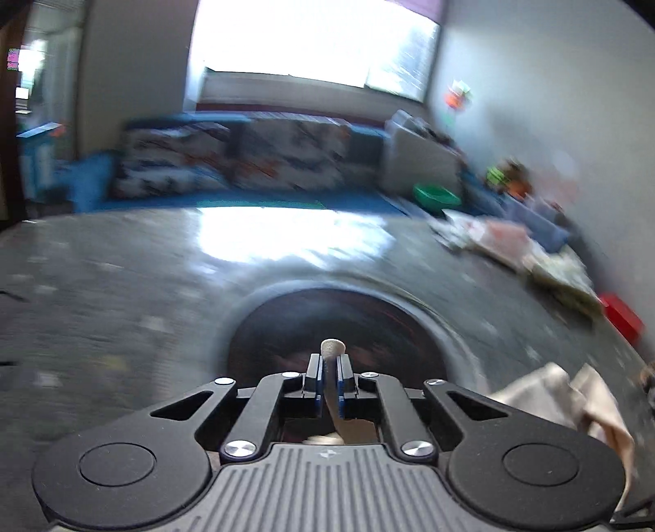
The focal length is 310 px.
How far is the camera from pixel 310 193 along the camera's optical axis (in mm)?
1618

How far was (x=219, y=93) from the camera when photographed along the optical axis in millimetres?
1900

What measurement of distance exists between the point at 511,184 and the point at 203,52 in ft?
7.848

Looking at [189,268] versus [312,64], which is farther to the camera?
[312,64]

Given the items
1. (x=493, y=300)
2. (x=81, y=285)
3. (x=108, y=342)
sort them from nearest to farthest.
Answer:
(x=108, y=342) → (x=81, y=285) → (x=493, y=300)

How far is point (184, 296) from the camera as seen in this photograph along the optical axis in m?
0.306

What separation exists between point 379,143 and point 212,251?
1766 mm

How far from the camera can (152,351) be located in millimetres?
238

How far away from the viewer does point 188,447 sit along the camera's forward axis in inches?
2.25

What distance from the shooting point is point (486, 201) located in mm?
1753

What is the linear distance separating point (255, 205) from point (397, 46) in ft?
7.380

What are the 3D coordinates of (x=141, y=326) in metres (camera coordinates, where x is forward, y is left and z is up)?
(0.258, 0.186, -0.038)

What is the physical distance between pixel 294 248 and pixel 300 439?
0.282 metres

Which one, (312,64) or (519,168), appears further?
(312,64)

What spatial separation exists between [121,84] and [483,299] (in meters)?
2.088

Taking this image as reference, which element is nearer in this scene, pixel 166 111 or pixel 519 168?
pixel 166 111

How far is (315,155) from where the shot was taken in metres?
1.650

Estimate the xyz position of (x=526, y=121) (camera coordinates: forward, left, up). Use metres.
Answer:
(1.526, -1.339, 1.133)

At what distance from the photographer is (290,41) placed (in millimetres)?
1912

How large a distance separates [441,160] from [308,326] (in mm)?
1990

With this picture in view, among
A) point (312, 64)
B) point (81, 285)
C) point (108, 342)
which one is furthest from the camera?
point (312, 64)

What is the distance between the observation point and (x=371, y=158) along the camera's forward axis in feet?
6.091

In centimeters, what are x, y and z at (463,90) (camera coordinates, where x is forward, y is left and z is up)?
(176.3, -99.5, 147.1)
